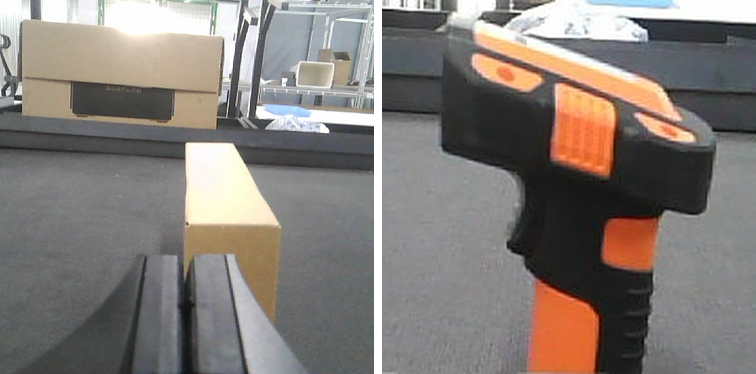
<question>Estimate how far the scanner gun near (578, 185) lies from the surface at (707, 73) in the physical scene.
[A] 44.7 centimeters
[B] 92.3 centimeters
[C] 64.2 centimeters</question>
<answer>C</answer>
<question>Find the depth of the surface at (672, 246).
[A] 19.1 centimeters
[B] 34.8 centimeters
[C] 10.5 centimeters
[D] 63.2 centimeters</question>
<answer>D</answer>
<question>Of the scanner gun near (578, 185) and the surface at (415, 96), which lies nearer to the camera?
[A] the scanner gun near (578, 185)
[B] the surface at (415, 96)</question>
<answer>A</answer>
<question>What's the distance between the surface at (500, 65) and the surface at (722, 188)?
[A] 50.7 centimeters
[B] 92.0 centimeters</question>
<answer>A</answer>
